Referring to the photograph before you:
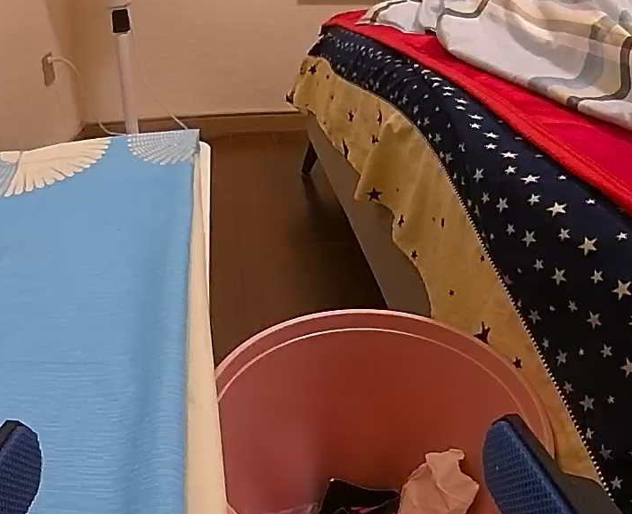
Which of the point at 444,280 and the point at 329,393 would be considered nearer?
the point at 329,393

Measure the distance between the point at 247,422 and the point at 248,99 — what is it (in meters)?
1.46

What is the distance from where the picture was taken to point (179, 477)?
26.0 centimetres

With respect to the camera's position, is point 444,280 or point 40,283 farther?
point 444,280

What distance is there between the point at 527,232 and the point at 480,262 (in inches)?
3.49

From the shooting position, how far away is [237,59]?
1662 millimetres

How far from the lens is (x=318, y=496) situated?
52.5 centimetres

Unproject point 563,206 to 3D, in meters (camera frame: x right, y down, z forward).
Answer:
(0.164, -0.034, 0.335)

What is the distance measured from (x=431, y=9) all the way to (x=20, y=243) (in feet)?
2.52

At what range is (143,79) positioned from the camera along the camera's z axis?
5.344 ft

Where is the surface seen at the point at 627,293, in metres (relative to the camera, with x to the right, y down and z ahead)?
(0.176, 0.019, 0.272)

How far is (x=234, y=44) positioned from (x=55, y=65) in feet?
1.85

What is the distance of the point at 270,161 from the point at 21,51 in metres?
0.77

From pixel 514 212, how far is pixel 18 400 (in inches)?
14.26

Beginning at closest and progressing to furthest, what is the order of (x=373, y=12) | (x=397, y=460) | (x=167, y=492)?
(x=167, y=492), (x=397, y=460), (x=373, y=12)

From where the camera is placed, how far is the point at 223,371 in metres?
0.39

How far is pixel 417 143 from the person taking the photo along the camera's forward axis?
0.59 meters

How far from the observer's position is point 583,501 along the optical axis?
0.256 ft

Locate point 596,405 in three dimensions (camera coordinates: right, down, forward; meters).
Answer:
(0.177, 0.090, 0.300)

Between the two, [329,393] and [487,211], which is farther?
[329,393]

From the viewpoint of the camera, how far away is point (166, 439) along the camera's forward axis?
282 millimetres

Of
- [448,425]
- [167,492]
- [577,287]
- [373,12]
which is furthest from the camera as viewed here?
[373,12]

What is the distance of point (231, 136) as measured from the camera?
69.29 inches
